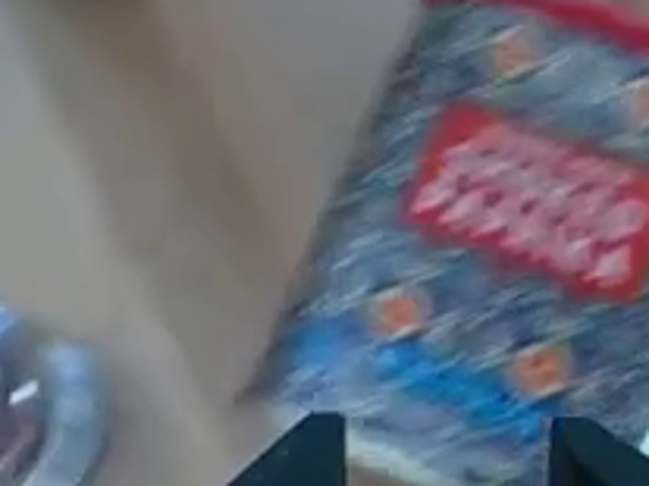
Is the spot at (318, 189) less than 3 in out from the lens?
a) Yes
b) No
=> b) No
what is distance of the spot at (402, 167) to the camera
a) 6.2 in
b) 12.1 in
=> a) 6.2 in
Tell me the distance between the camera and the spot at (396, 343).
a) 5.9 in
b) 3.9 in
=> a) 5.9 in
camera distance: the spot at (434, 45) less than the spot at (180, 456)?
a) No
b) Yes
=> b) Yes
